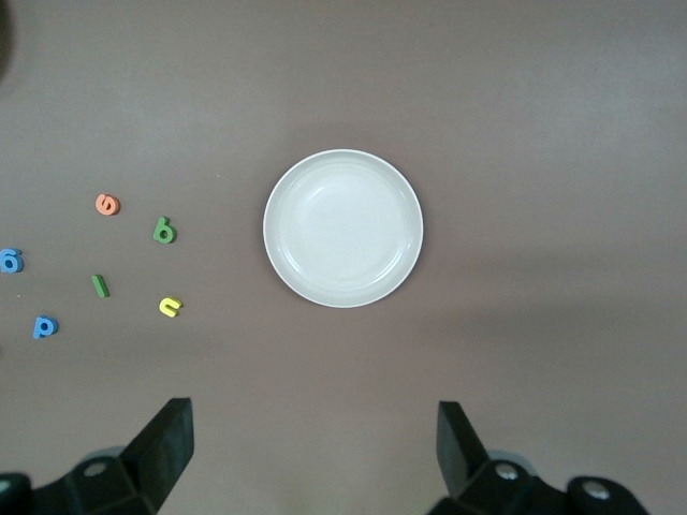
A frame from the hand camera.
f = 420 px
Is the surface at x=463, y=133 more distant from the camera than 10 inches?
yes
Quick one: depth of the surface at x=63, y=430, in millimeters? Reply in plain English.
The distance between the lens and the surface at x=63, y=430 is 609 millimeters.
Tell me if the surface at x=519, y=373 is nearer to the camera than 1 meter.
yes
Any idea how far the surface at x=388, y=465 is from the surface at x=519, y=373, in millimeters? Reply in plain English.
Straight-line distance, the surface at x=388, y=465 to the surface at x=519, y=373: 231 millimeters.
